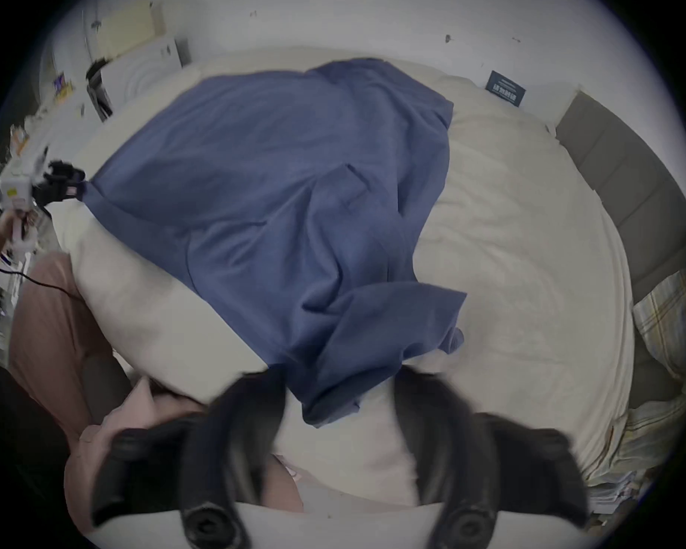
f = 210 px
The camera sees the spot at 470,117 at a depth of 11.0in.
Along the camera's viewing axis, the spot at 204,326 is 5.4in out.
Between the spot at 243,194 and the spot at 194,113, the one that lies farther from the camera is the spot at 194,113.
